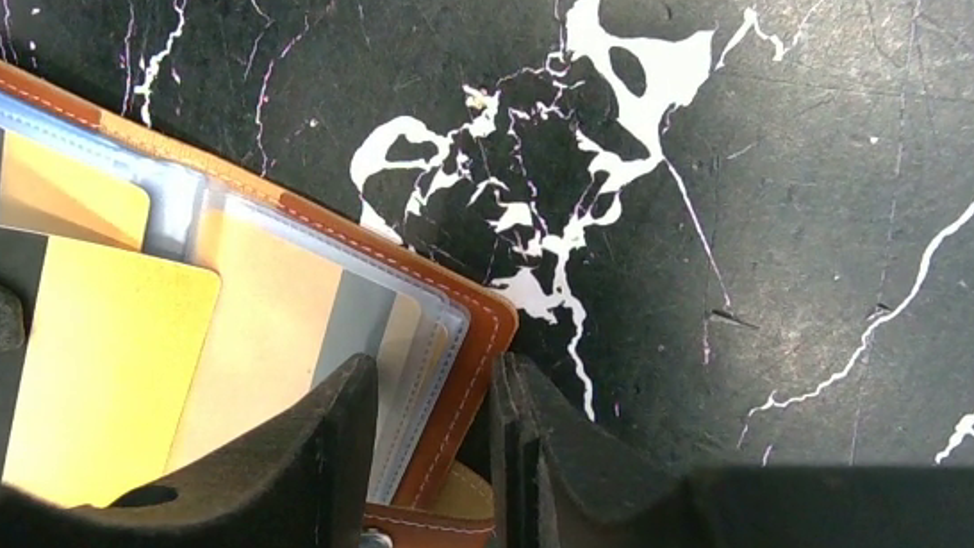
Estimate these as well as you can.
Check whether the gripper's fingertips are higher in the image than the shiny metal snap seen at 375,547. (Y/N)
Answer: Y.
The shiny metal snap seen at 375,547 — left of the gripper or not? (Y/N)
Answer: Y.
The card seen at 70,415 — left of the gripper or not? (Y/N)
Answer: Y.
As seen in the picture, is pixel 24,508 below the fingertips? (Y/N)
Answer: Y.
